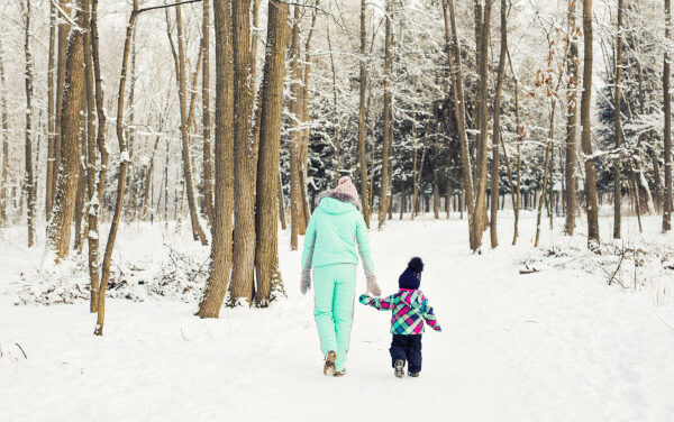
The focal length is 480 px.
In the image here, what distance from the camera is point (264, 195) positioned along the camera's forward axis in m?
7.22

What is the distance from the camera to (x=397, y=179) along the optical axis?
1421 inches

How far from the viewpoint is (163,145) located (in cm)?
4216

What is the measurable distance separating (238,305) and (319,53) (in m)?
10.8

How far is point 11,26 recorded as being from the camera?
18547 mm

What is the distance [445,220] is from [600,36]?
19206 mm

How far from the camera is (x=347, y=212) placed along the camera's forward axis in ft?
16.1

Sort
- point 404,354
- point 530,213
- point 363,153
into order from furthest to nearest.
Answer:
point 530,213
point 363,153
point 404,354

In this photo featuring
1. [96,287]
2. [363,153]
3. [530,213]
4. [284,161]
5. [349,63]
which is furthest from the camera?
[530,213]

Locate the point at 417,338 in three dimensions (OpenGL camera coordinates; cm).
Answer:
(78, -123, -461)

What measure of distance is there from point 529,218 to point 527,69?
16355 millimetres

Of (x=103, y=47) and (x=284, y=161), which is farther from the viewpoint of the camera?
(x=284, y=161)

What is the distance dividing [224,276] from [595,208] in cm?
950

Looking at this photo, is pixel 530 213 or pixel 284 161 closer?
pixel 284 161

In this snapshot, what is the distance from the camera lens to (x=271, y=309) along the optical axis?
7.06 metres

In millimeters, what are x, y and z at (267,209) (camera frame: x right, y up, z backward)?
(-1052, 26, -7262)

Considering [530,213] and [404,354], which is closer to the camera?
[404,354]

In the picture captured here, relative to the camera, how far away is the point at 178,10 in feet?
49.6

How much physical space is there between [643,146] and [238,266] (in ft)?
89.8

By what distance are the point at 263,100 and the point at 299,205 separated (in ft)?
32.6

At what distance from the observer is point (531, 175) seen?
149 ft

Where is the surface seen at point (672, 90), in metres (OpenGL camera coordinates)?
(11.63, 4.19, -16.53)

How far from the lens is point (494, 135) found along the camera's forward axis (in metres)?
15.8
